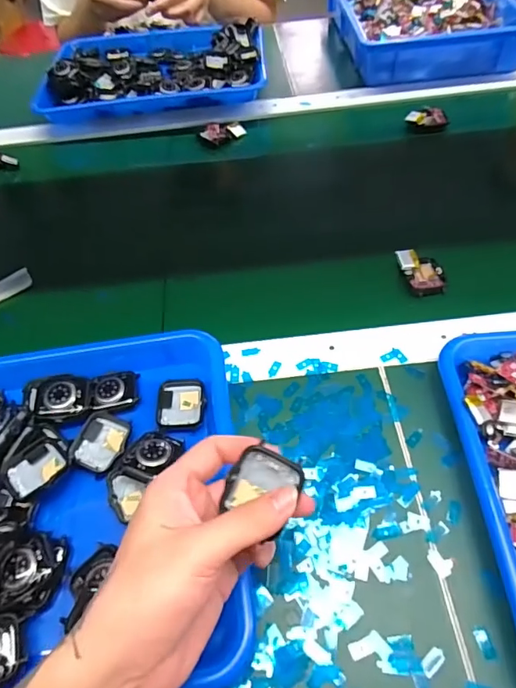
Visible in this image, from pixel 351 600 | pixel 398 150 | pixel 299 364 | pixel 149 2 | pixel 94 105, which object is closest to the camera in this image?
pixel 351 600

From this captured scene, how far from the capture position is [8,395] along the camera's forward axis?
390mm

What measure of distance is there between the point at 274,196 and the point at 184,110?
15.65 inches

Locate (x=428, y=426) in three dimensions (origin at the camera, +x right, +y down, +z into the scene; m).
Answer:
(0.132, 0.064, 0.366)

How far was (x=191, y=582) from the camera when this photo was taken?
21.5 centimetres

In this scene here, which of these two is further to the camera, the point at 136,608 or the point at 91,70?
the point at 91,70

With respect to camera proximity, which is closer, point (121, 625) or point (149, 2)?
point (121, 625)

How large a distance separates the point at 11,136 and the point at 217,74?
30.7 centimetres

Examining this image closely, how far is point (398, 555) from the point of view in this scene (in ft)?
1.028

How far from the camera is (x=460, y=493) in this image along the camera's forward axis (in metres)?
0.335

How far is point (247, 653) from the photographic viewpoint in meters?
0.268

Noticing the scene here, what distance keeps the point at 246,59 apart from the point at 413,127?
25.4 centimetres

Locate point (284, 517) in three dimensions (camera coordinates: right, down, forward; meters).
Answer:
(0.013, 0.088, 0.239)

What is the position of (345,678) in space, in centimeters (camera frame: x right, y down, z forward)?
(5.1, 19.6, 27.7)

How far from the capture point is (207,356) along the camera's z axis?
386mm

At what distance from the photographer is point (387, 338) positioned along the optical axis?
16.45 inches

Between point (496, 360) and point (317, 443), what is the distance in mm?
157

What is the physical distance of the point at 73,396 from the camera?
0.373 meters

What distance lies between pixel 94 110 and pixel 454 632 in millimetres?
695

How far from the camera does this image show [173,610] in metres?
0.212

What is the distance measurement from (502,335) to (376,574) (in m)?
0.209

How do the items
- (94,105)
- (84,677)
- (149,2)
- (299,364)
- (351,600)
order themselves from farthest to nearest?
(149,2)
(94,105)
(299,364)
(351,600)
(84,677)

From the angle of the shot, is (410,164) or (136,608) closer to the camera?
(136,608)
